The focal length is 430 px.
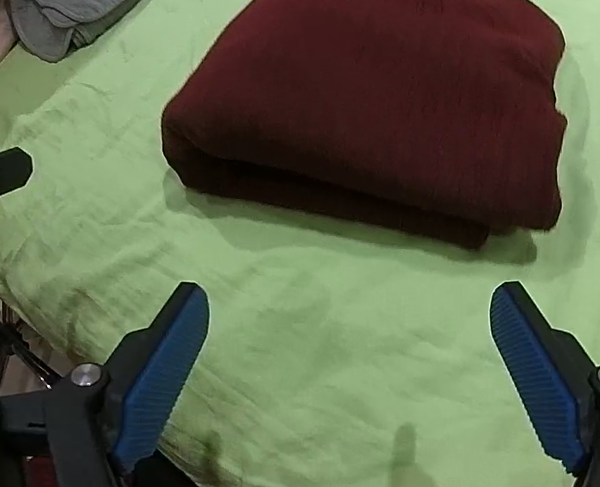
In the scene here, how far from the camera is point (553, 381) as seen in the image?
8.0 cm

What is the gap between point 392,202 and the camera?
0.240 meters

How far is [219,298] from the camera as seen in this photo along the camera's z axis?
0.827 ft

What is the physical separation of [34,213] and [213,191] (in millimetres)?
186

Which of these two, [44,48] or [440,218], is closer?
[440,218]

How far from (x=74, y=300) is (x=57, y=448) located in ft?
0.814

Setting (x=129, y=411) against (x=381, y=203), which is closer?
(x=129, y=411)

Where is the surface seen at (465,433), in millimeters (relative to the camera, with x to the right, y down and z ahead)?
(76, 96, 187)

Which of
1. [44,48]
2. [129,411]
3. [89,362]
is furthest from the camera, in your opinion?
[44,48]

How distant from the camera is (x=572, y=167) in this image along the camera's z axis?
0.773 ft

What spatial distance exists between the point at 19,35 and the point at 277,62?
58.3 cm

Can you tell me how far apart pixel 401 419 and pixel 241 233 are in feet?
0.474

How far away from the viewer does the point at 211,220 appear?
281mm

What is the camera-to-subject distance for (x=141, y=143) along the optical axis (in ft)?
1.112

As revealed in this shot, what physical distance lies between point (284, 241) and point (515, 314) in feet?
0.556

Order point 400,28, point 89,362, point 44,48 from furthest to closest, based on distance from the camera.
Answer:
point 44,48, point 89,362, point 400,28

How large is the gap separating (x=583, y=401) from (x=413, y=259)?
168 mm

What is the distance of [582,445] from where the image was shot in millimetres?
64

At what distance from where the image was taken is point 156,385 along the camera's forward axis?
9.5 centimetres

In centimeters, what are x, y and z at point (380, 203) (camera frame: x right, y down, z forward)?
(4.6, -2.3, 24.3)

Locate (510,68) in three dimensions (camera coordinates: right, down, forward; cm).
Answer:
(12.8, -10.4, 22.6)

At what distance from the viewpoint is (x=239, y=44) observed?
24.4cm

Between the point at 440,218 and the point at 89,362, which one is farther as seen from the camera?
the point at 89,362
